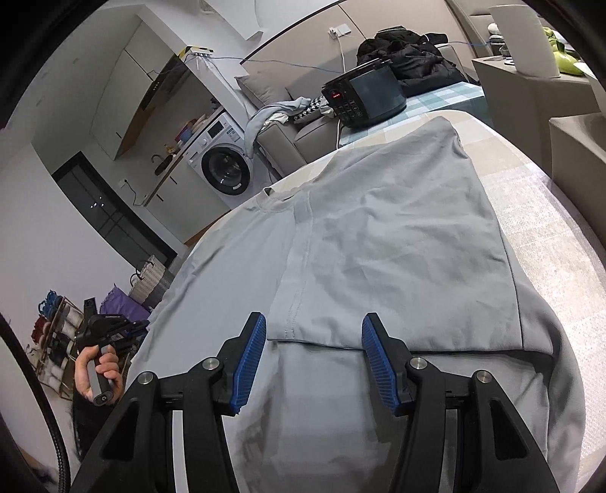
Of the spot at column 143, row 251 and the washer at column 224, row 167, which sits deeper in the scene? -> spot at column 143, row 251
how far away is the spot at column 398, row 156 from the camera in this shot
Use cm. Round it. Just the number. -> 21
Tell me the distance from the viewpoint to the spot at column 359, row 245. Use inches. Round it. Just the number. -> 7
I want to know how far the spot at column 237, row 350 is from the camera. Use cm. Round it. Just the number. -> 9
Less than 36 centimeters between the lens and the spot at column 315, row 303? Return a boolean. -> True
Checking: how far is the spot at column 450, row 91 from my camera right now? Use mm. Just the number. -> 530
